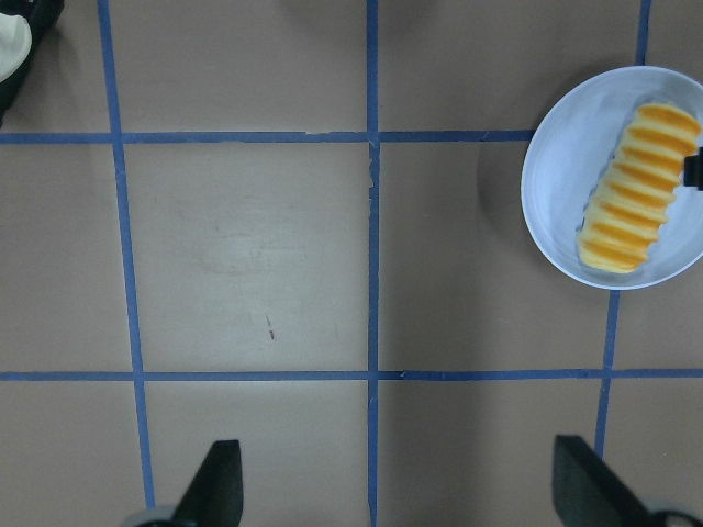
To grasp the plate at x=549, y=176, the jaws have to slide right.
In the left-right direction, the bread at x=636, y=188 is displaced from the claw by 233 millimeters right.
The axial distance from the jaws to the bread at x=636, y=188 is 292 millimeters.
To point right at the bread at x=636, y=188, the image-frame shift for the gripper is up.
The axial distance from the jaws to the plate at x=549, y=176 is 330 millimeters.
